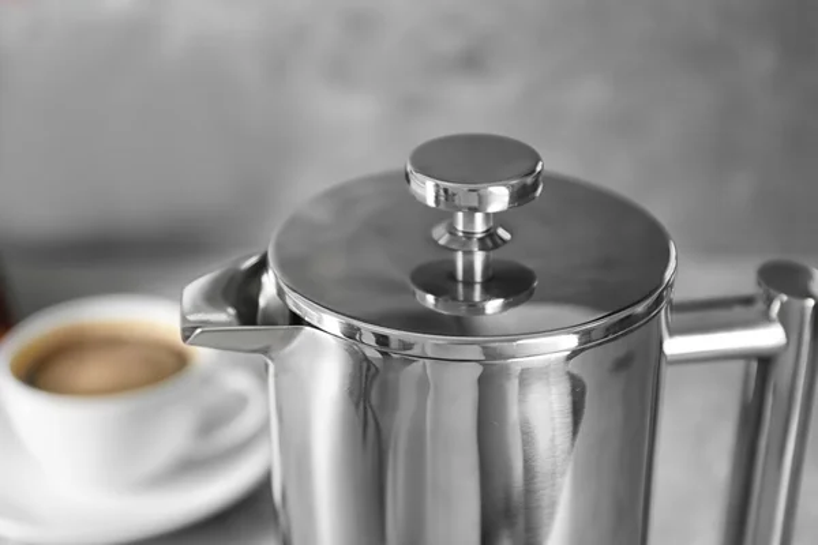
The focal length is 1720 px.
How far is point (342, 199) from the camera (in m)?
0.473
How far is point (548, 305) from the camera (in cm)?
42.0
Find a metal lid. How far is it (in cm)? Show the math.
Position in the image: (473, 255)
Opposite edges: (269, 252), (675, 260)
Span in the image = √((675 − 269)² + (260 − 252)²) = 406 px
Real span ≈ 10.3 cm
Depth = focal length × real span ÷ span in the image = 1720 × 10.3 ÷ 406 = 43.6 cm
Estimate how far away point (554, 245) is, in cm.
44.8
